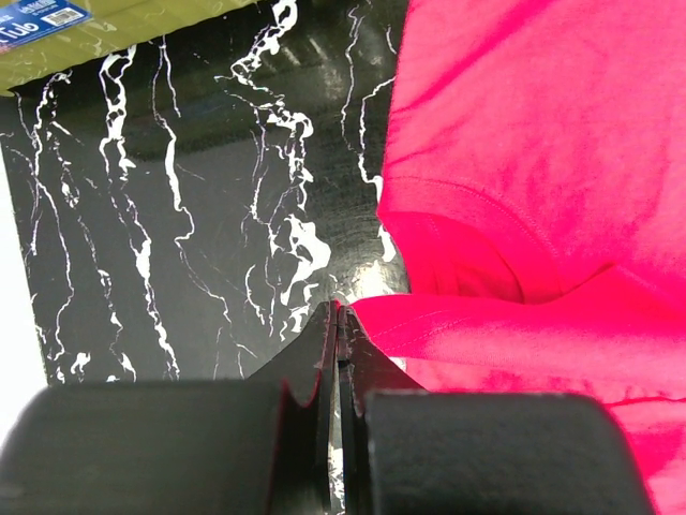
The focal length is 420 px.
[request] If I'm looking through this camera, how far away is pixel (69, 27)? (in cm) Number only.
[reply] 22.3
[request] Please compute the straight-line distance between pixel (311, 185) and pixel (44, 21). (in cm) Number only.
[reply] 16.2
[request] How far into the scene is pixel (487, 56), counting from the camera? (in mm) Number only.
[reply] 229
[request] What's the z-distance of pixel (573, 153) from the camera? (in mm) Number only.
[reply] 224
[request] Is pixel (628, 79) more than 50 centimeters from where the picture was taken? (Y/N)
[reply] N
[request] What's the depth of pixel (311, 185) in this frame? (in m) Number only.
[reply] 0.264
